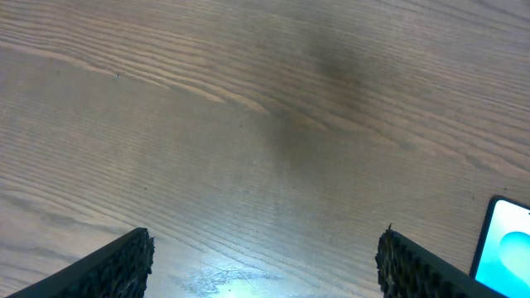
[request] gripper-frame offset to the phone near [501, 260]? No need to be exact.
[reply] Right by 10 inches, down by 6 inches, forward by 5 inches
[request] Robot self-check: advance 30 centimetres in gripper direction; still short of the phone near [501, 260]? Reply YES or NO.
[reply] NO
